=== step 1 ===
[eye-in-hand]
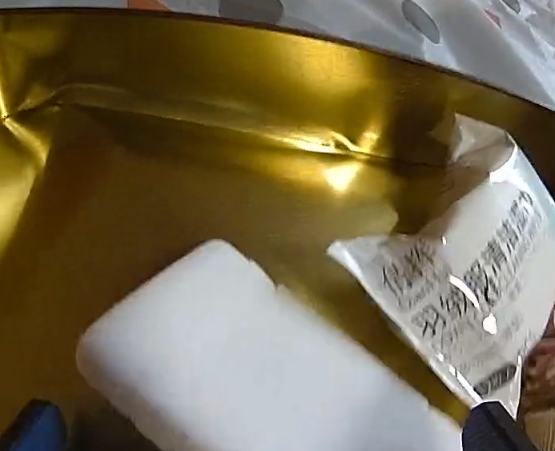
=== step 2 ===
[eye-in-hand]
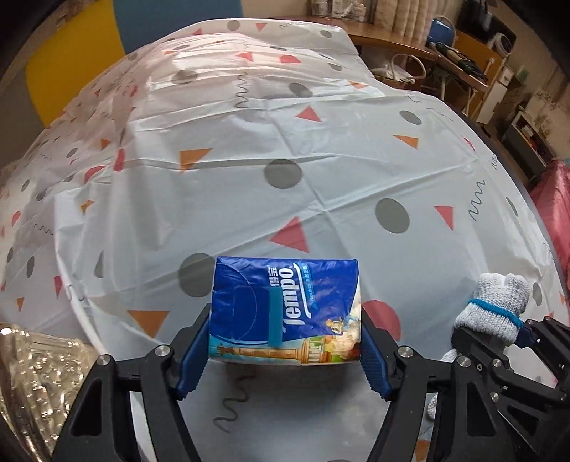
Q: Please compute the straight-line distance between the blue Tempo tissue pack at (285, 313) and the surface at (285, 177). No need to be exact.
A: ~0.11 m
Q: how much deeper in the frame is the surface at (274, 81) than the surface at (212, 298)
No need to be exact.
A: ~0.11 m
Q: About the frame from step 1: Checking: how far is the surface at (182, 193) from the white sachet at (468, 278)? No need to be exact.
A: ~0.10 m
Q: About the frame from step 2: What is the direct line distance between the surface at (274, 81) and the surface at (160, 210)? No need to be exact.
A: ~0.20 m
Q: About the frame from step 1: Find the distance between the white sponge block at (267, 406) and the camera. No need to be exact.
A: ~0.11 m
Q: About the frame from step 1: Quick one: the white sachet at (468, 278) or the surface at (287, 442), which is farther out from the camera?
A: the white sachet at (468, 278)
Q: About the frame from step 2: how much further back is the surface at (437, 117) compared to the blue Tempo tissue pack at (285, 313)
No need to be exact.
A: ~0.12 m
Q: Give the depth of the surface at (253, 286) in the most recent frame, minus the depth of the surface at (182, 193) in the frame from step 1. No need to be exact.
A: -0.07 m
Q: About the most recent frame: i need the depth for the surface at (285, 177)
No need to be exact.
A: ~0.17 m
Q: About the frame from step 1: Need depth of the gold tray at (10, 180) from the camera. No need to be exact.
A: ~0.16 m
